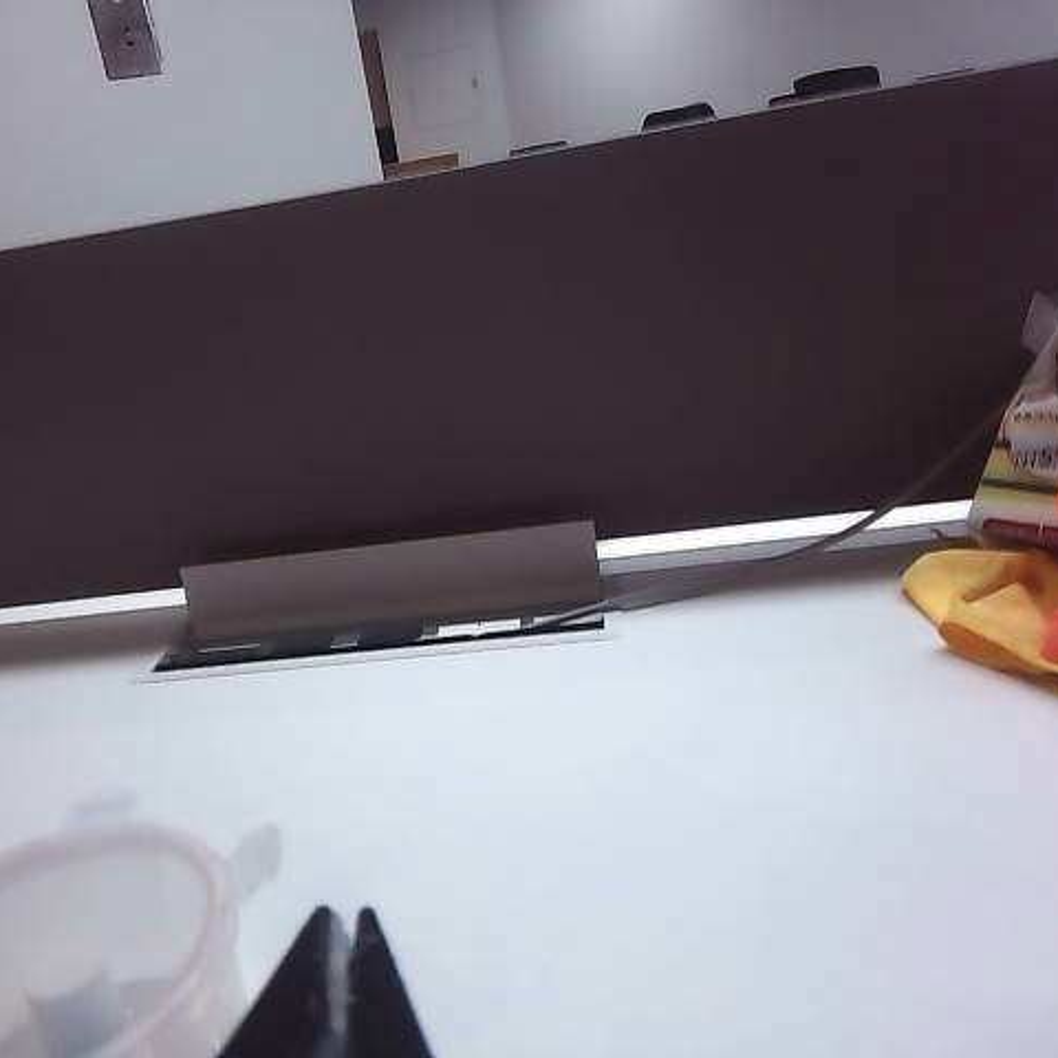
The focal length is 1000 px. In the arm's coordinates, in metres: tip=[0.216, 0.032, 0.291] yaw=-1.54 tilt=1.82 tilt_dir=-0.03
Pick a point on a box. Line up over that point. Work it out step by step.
Box: at (47, 951)
Going straight down, the gripper lands: below the image
Gap right in the image ≈ -0.213 m
Gap up in the image ≈ 0.288 m
Image right, in the arm's axes = (cos(yaw), sin(yaw)) = (cos(-1.54), sin(-1.54)) = (0.031, -1.000)
Image up, in the arm's axes = (-sin(yaw), cos(yaw)) = (1.000, 0.031)
Move = gap right * image right + gap up * image up = -0.213 * (0.031, -1.000) + 0.288 * (1.000, 0.031) = (0.281, 0.222) m
Goal = tip + move = (0.216, 0.032) + (0.281, 0.222) = (0.497, 0.254) m
Length of the move = sqrt(0.281^2 + 0.222^2) = 0.358 m
Lined up already (within 0.02 m)? 0.358 >= 0.02, so no
